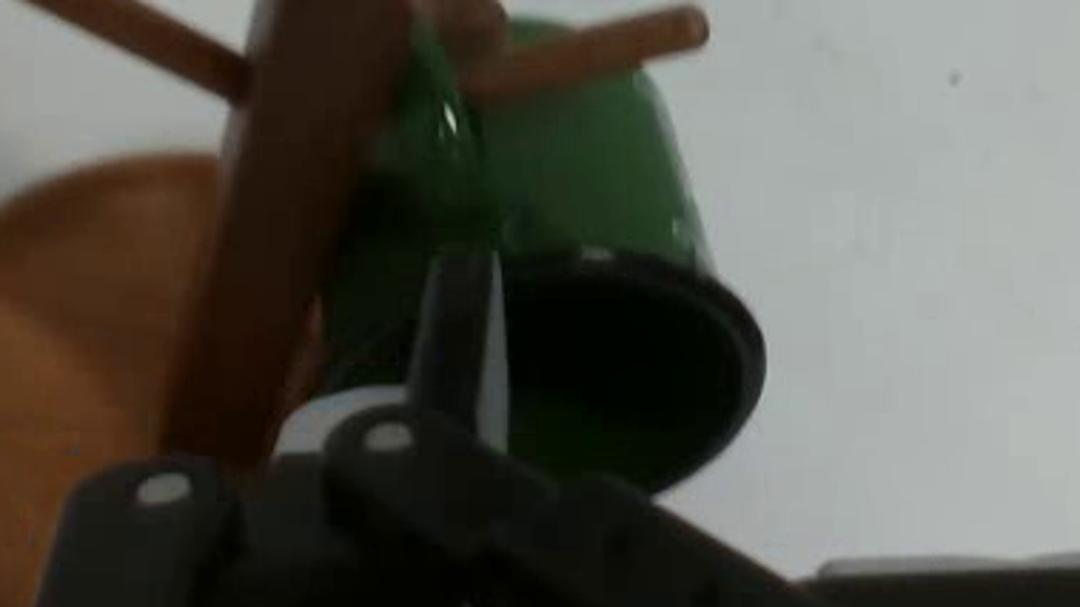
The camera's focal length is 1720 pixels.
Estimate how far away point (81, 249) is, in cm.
41.6
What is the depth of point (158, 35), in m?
0.290
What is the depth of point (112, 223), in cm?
42.1
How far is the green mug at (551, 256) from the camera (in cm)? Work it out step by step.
True size ~ 7.9 cm
Endpoints: (361, 188), (755, 329)
Size in pixels = sqrt((755 - 361)**2 + (329 - 188)**2) = 418 px
Depth = focal length * true size / size in pixels = 1720 * 7.9 / 418 = 32.5 cm
